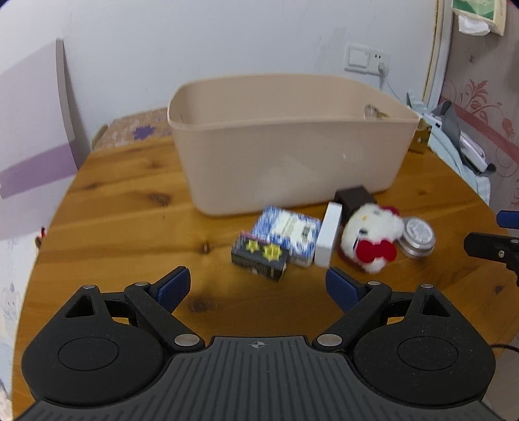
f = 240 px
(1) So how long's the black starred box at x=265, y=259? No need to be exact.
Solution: 2 inches
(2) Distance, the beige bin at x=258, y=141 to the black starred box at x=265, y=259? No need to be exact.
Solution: 4 inches
